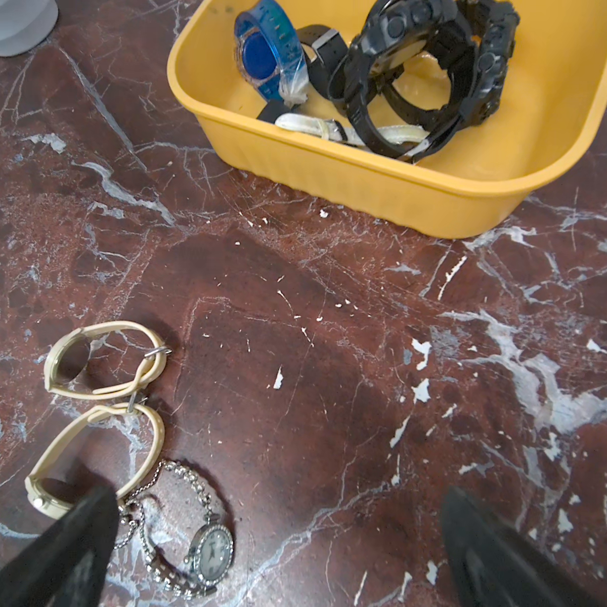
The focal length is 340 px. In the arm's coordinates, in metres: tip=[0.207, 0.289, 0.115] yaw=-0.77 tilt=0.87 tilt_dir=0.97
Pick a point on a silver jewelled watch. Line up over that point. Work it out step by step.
Silver jewelled watch: pixel (208, 561)
Going straight down, the gripper lands at: (314, 478)
Offset right in the picture ≈ -0.056 m
Offset up in the picture ≈ -0.038 m
Picture right, in the arm's axes = (cos(yaw), sin(yaw)) = (cos(-0.77), sin(-0.77)) = (0.718, -0.696)
Picture up, in the arm's axes = (-sin(yaw), cos(yaw)) = (0.696, 0.718)
Move = offset right × picture right + offset up × picture up = -0.056 × (0.718, -0.696) + (-0.038) × (0.696, 0.718) = (-0.067, 0.012) m
Goal = tip + move = (0.207, 0.289) + (-0.067, 0.012) = (0.140, 0.301) m
Distance to move = √((-0.067)² + 0.012²) = 0.068 m
Already lined up (within 0.02 m)? 0.068 ≥ 0.02, so no
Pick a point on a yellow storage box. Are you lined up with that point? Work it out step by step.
Yellow storage box: pixel (454, 194)
Going straight down, the gripper lands at: (314, 478)
Offset right in the picture ≈ 0.078 m
Offset up in the picture ≈ 0.123 m
Picture right, in the arm's axes = (cos(yaw), sin(yaw)) = (cos(-0.77), sin(-0.77)) = (0.718, -0.696)
Picture up, in the arm's axes = (-sin(yaw), cos(yaw)) = (0.696, 0.718)
Move = offset right × picture right + offset up × picture up = 0.078 × (0.718, -0.696) + 0.123 × (0.696, 0.718) = (0.142, 0.034) m
Goal = tip + move = (0.207, 0.289) + (0.142, 0.034) = (0.349, 0.323) m
Distance to move = √(0.142² + 0.034²) = 0.146 m
Lined up (within 0.02 m)? 0.146 ≥ 0.02, so no
